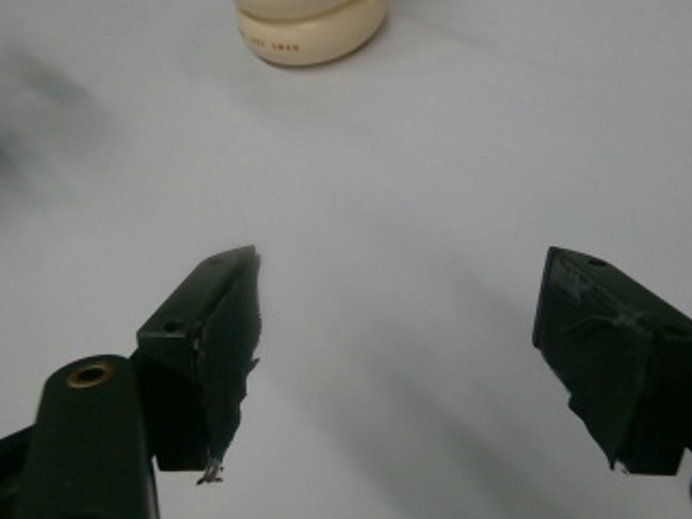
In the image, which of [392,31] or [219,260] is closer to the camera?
[219,260]

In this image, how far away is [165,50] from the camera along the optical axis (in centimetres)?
35.6

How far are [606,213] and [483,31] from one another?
0.156 metres

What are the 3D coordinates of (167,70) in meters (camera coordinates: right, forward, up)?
(-0.129, 0.341, 0.138)

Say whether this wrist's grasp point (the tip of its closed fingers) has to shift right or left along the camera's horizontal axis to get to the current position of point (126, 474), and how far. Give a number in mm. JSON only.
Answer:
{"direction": "left", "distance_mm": 35}

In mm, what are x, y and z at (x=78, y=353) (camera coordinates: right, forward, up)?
(-128, 226, -45)

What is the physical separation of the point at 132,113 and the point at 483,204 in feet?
0.793

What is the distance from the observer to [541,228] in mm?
215

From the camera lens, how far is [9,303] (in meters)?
0.250

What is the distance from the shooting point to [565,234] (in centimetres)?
21.1

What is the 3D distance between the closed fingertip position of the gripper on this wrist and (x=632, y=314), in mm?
53

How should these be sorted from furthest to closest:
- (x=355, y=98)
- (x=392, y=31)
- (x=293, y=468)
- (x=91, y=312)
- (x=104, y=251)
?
(x=392, y=31) > (x=355, y=98) > (x=104, y=251) > (x=91, y=312) > (x=293, y=468)

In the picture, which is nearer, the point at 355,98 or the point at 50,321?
the point at 50,321

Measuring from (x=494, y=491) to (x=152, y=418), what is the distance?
0.136 metres

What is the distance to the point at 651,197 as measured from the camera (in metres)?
0.213

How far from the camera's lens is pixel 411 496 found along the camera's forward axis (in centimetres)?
16.7

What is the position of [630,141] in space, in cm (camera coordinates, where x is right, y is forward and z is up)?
(14.3, 23.2, 5.9)

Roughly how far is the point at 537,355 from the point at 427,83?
0.177 metres

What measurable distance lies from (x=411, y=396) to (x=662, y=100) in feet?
0.673

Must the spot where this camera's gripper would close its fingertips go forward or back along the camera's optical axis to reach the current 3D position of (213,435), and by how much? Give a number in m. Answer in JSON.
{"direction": "back", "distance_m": 0.038}

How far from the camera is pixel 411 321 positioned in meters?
0.203

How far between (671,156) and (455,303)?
0.430 feet

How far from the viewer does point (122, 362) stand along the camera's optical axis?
0.234 ft

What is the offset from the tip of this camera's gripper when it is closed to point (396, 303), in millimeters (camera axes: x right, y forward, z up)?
(12, 96, -13)

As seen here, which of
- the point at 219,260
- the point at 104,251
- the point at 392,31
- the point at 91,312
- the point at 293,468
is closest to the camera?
the point at 219,260

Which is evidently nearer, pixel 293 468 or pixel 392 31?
pixel 293 468

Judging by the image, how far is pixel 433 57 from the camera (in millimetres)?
295
